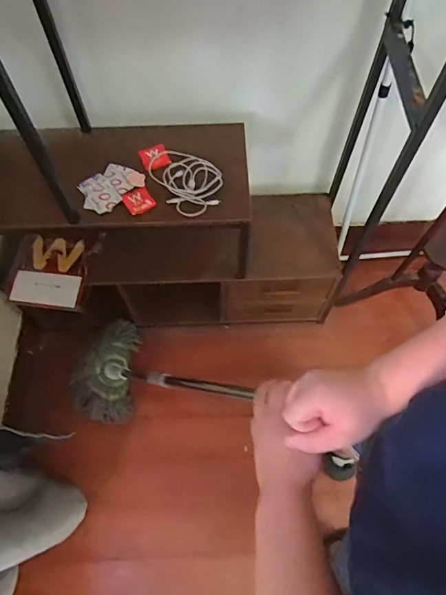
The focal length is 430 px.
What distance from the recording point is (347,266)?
1582 mm

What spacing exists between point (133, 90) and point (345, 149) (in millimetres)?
587

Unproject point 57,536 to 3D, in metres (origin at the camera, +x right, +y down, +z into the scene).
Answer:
(-0.399, 0.577, 1.045)

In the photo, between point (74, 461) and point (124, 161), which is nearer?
point (124, 161)

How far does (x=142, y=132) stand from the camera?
42.58 inches

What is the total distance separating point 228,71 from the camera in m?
1.012

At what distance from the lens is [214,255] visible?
1277 millimetres

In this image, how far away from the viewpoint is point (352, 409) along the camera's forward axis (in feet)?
1.446

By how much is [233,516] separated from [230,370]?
0.445 m

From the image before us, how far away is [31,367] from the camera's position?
4.342ft

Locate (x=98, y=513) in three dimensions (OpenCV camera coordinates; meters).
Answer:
(-0.353, 0.609, 1.223)

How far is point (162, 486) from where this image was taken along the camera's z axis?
1286 mm

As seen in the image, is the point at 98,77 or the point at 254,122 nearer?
the point at 98,77

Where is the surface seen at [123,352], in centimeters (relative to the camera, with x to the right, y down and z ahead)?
(-32.3, 17.8, 140.8)

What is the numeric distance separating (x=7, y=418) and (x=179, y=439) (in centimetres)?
49.4

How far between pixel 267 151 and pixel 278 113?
122 millimetres

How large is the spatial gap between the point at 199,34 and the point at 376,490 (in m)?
0.943

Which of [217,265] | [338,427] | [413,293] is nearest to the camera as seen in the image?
[338,427]

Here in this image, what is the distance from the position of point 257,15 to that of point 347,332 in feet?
3.255

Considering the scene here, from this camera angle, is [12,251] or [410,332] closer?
[12,251]

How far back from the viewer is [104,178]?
3.282ft

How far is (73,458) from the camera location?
1.249 metres

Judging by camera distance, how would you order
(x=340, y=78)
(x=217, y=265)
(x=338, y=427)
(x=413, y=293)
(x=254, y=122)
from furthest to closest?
(x=413, y=293) > (x=217, y=265) > (x=254, y=122) > (x=340, y=78) > (x=338, y=427)
